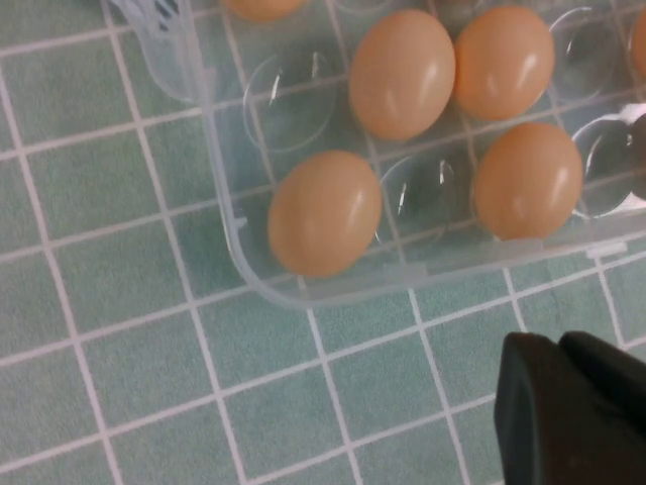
Query: I'm curious how wide the corner egg is. In centimeters, please. Roughly is fine. Say it as you would aloud.
Result: five centimetres
Query: Estimate how far from the lens the corner egg is. In centimeters, please. Roughly is fine. Say it as you would aloud.
Result: twenty-four centimetres
